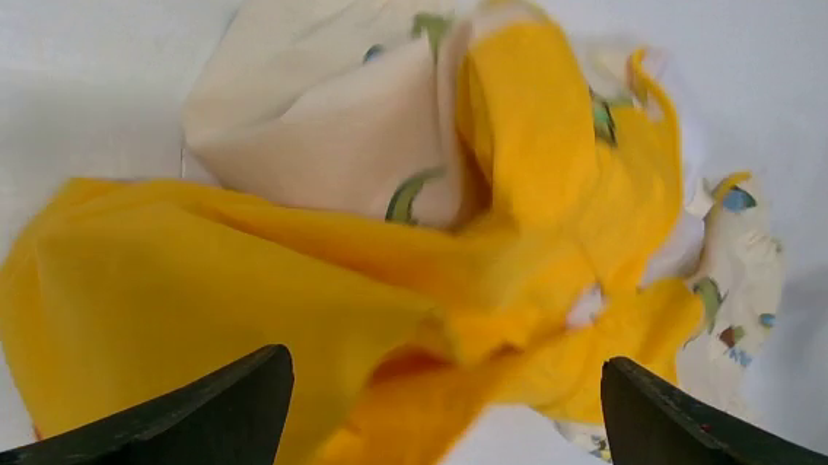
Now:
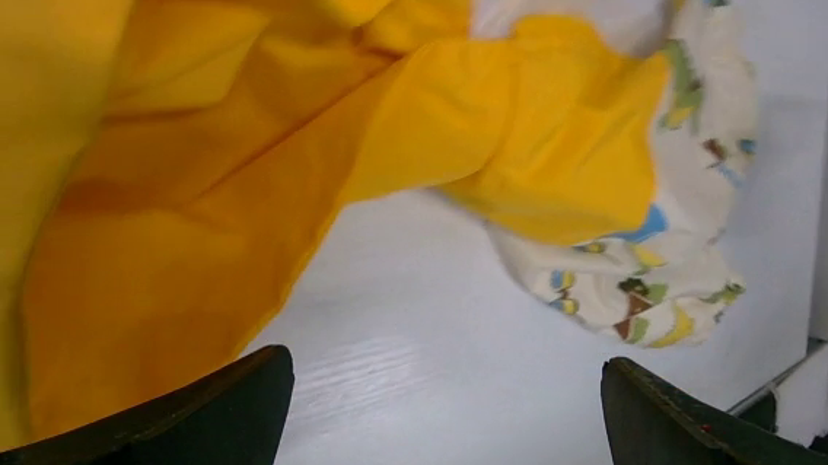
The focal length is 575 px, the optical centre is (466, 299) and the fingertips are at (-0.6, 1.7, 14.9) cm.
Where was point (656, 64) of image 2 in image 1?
[694, 308]
